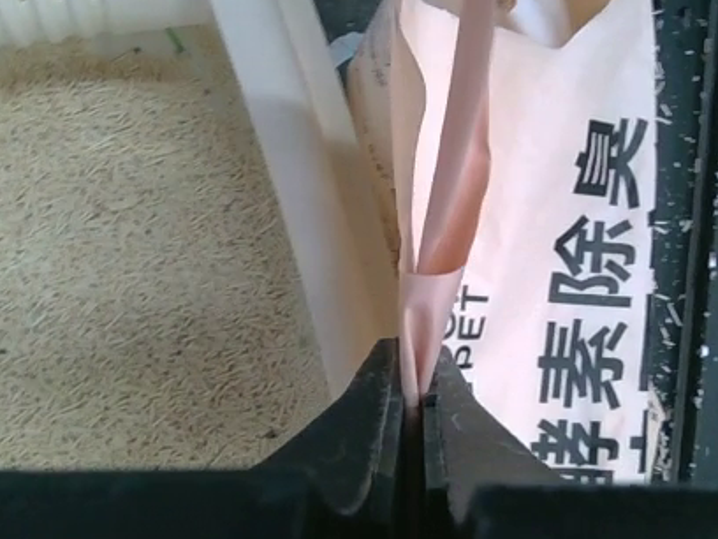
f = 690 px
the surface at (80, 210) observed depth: 31.8 cm
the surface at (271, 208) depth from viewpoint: 33.8 cm
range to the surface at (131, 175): 32.4 cm
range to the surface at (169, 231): 32.5 cm
